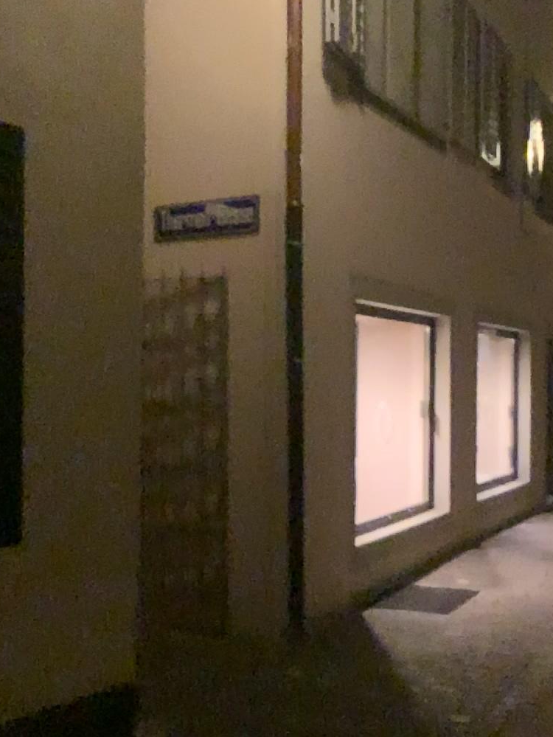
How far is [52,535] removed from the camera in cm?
471

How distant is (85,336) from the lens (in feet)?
15.9

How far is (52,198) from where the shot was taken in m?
4.69

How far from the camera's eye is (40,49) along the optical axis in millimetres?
4625

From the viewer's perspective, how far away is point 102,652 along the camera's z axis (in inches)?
194
